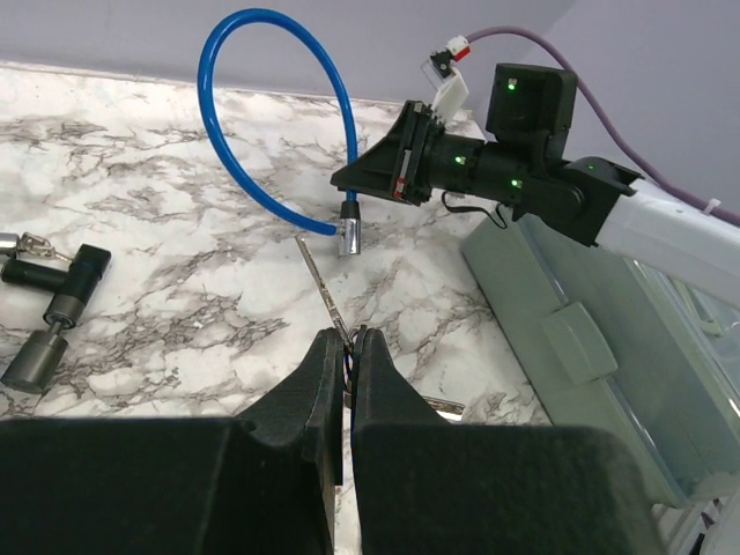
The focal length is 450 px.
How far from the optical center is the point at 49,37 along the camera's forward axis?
45.3 centimetres

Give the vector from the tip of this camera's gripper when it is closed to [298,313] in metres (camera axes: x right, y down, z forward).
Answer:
(-0.074, 0.014, 0.340)

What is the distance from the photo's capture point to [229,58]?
22.22 inches

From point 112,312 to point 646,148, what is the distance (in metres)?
0.779

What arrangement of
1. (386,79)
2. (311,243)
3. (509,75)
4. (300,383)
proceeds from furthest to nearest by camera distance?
(386,79) → (311,243) → (509,75) → (300,383)

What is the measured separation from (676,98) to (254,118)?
0.623 m

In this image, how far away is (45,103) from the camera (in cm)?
44.7

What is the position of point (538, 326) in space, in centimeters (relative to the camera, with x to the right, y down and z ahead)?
(21.4, 5.6, 58.8)

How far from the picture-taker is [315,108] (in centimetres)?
66.4

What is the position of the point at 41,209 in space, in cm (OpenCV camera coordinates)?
(-29.6, -6.5, 39.9)

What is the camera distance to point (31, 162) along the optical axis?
1.357 ft

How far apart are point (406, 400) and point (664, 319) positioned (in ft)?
1.681

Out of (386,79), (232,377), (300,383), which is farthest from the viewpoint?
(386,79)

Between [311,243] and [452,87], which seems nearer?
[452,87]

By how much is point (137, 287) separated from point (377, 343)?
360mm

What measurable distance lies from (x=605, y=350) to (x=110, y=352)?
0.506 meters

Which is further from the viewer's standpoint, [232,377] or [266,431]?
[232,377]

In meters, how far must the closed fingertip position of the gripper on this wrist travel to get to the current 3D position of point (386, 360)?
0.038

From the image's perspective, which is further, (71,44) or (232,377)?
(71,44)

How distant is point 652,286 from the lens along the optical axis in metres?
0.498

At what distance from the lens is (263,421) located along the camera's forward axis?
7.4 centimetres

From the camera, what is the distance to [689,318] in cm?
48.6

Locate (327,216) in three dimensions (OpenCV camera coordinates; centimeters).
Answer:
(-5.8, -8.4, 57.6)

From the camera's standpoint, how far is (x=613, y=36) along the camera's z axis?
72.5 centimetres

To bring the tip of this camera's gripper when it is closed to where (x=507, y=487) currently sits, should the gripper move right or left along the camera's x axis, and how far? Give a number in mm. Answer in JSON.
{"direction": "right", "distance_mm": 16}

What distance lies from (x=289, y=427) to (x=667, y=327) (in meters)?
0.539

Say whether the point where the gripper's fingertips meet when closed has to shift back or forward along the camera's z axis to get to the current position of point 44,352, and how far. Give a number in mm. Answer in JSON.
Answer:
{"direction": "forward", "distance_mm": 182}
